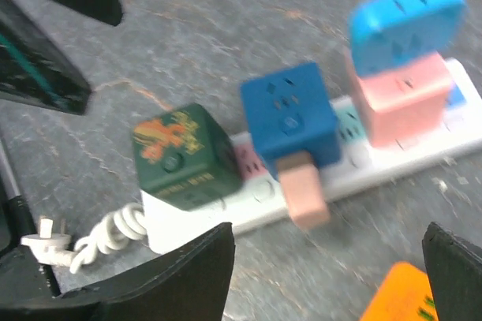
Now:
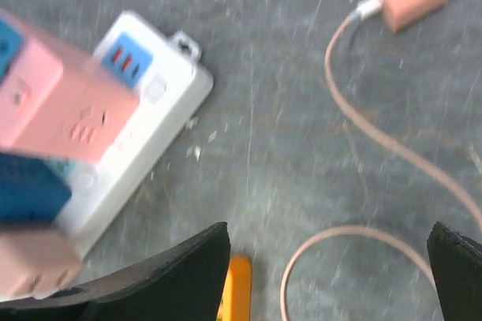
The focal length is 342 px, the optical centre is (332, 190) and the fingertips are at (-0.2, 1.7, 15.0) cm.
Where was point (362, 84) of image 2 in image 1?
out of view
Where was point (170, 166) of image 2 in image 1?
[414, 183]
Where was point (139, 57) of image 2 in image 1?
[453, 96]
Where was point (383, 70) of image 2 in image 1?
out of view
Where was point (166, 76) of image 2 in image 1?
[465, 121]
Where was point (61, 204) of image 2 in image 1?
[330, 162]
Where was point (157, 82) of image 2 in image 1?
[457, 121]
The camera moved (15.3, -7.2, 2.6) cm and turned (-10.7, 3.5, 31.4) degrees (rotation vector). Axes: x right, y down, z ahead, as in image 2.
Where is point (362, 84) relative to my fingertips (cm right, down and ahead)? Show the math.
Same point in image 1: out of view, so can't triangulate
Estimated depth ~ 24.7 cm
Right of the camera = (x - centre x) * depth / focal length = (362 - 332) * 24.7 / 342 = 2.2 cm
Down from the camera = (y - centre y) * depth / focal length = (84 - 190) * 24.7 / 342 = -7.7 cm
From the fingertips = (right, down, depth) - fingertips = (2.2, -7.7, 24.7) - (-0.2, 1.7, 15.0) = (2.4, -9.4, 9.7) cm
If I closed now, would that point be between the fingertips? no
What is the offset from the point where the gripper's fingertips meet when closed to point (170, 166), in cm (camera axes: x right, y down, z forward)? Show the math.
Same point in image 1: (414, 183)
Lens distortion: small
With the camera's turn undone = (414, 183) rotated by (10.7, -3.5, -31.4) degrees = (362, 84)
Disparity in x = 362 - 170 = 192 px
Pixels from centre = 362 - 332 = 30 px
Depth = (focal length * move right - pixels from centre * move ahead) / disparity = (342 * 15.3 - 30 * 2.6) / 192 = (5232.6 - 78) / 192 = 5154.6 / 192 = 26.8 cm
Right of the camera = (x - centre x) * depth / focal length = (170 - 332) * 26.8 / 342 = -12.7 cm
Down from the camera = (y - centre y) * depth / focal length = (166 - 190) * 26.8 / 342 = -1.9 cm
From the fingertips = (right, down, depth) - fingertips = (-12.7, -1.9, 26.8) - (-0.2, 1.7, 15.0) = (-12.5, -3.6, 11.8) cm
If I closed now, would that point be between the fingertips? no
